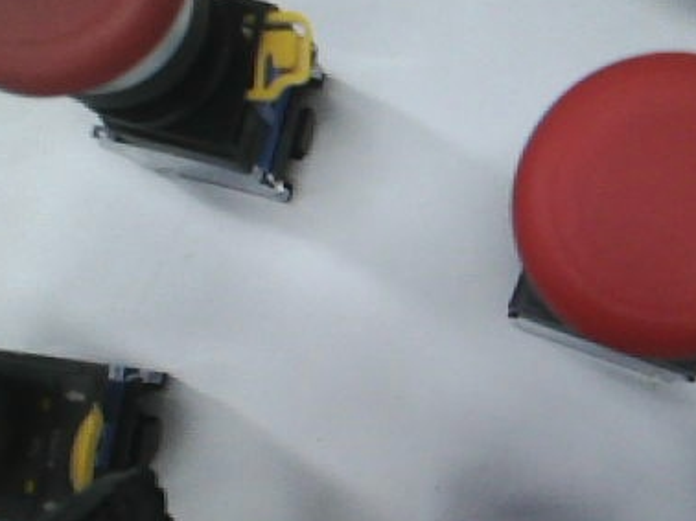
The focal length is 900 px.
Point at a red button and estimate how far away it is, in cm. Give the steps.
Pixel: (669, 199)
Endpoints: (671, 54), (671, 358)
Size in the image = 358 - 54 = 304 px
Actual size ≈ 3.7 cm
Distance from the camera = focal length × actual size / size in the image = 900 × 3.7 / 304 = 11.0 cm
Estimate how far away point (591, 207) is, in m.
0.109
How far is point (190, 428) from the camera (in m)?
0.186
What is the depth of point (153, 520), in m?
0.099
